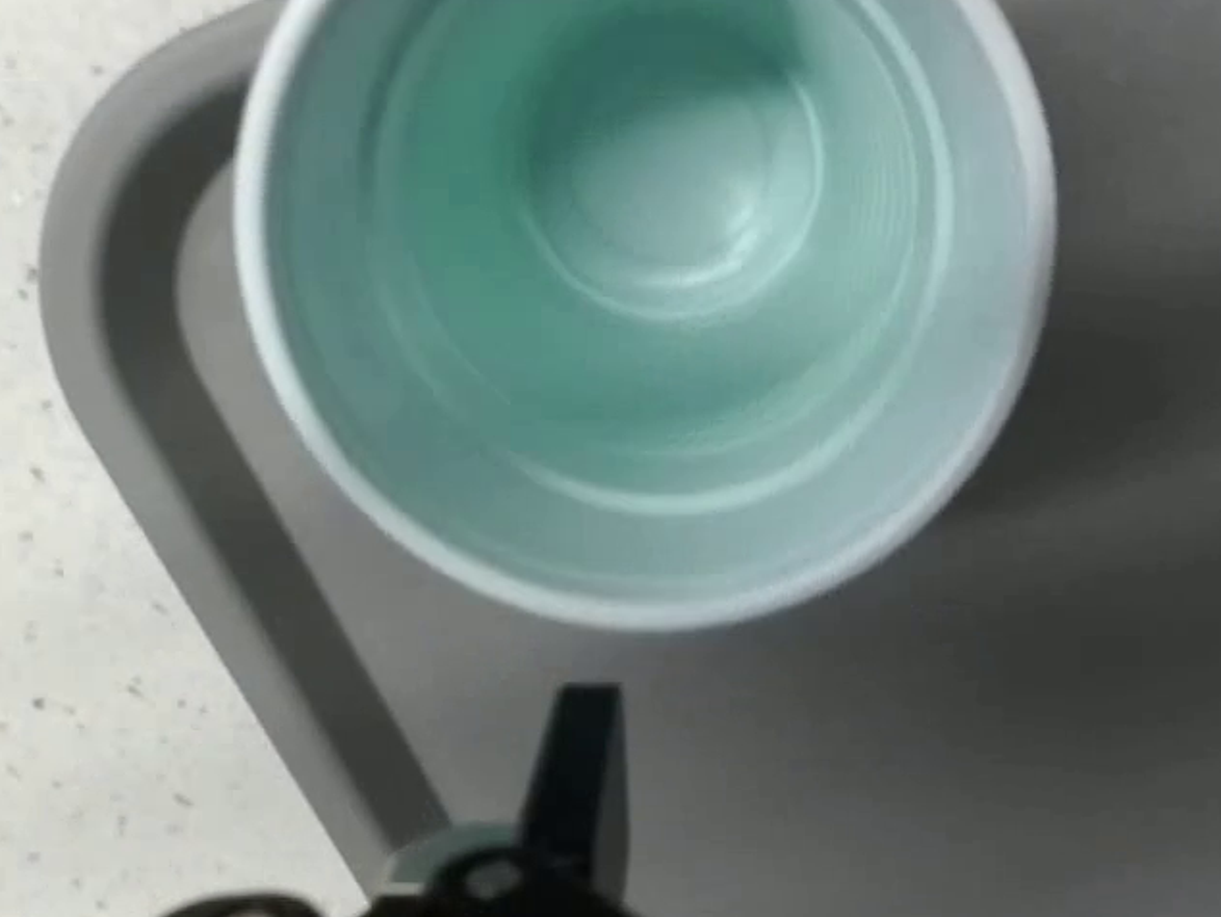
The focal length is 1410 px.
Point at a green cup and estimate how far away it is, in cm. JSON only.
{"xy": [644, 149], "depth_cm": 26.6}
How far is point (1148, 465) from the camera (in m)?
0.30
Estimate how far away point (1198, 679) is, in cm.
31.7
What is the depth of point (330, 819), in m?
0.31
